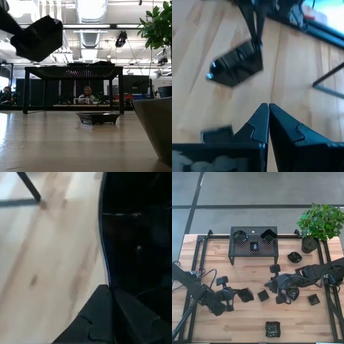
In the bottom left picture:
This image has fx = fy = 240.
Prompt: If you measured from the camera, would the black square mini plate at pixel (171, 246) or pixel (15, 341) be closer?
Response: black square mini plate at pixel (171, 246)

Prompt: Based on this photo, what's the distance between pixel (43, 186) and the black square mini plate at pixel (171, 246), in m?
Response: 0.357

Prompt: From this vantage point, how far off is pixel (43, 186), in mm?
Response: 447

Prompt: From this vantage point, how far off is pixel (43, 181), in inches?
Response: 18.0

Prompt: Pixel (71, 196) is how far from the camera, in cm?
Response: 40.3

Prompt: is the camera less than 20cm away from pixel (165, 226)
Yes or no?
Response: yes

